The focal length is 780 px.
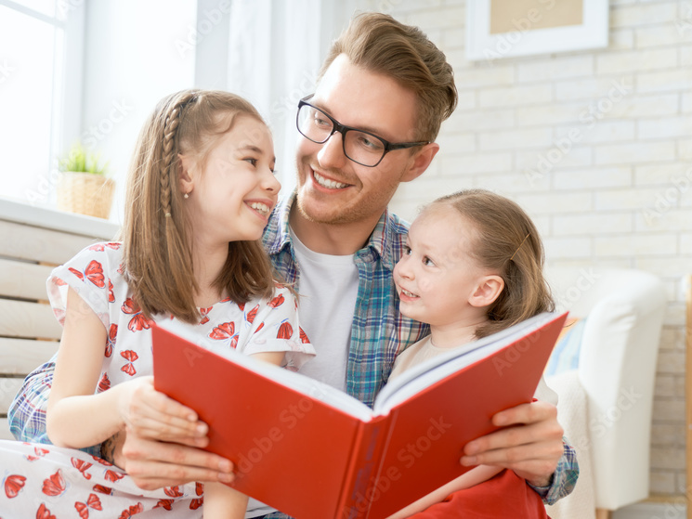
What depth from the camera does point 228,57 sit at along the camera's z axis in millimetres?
2607

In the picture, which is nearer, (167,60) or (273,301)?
(273,301)

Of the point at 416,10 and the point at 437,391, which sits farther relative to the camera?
the point at 416,10

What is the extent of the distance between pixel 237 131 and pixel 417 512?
0.68 meters

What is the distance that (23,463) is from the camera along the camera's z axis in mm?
1087

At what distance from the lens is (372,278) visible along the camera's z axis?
1563 millimetres

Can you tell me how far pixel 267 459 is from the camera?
3.04 ft

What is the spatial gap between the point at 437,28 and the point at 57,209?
6.51 ft

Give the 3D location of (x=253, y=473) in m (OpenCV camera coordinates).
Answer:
(-0.11, 0.26, 0.96)

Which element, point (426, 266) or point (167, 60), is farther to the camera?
point (167, 60)

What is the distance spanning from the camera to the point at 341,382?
150 cm

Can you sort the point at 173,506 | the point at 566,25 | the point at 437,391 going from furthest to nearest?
1. the point at 566,25
2. the point at 173,506
3. the point at 437,391

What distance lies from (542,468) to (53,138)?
205cm

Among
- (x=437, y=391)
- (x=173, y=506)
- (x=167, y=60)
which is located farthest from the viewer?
(x=167, y=60)

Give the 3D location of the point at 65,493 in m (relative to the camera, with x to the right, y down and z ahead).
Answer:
(-0.41, 0.34, 1.12)

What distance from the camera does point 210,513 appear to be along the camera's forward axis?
1.08 metres

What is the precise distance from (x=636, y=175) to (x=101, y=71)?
6.83 ft

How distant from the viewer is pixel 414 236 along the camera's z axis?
143cm

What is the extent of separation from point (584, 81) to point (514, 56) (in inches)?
12.3

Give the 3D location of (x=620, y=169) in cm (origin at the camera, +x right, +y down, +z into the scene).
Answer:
(111, -36, 318)

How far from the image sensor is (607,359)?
2514 mm

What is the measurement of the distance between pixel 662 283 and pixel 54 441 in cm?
241

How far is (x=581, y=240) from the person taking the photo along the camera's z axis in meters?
3.23
